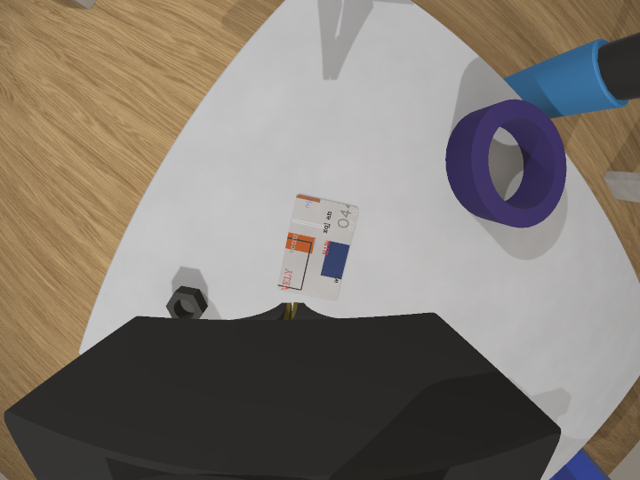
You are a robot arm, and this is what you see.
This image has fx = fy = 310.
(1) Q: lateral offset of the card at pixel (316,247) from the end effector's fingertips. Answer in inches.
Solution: 0.6in to the right or so.
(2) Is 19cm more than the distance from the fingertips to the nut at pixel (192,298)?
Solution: yep
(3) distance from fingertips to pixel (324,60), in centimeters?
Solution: Roughly 20.7cm.
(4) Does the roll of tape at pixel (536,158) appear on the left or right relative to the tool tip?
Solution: Hmm, right.
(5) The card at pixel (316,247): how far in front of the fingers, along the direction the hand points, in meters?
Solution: 0.119m or so.
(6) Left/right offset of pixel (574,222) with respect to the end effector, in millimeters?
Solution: 309mm to the right to line up with pixel (574,222).
